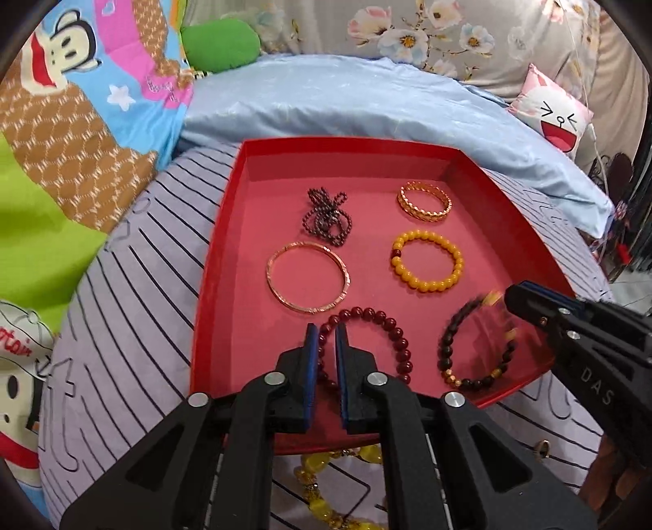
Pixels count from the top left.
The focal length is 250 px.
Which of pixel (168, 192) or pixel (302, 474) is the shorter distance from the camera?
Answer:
Pixel (302, 474).
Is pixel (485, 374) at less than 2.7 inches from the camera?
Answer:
No.
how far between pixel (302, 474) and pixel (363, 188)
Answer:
9.6 inches.
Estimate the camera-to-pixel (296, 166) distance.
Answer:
9.4 inches.
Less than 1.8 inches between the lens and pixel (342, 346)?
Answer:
No.
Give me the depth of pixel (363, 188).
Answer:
9.7 inches.
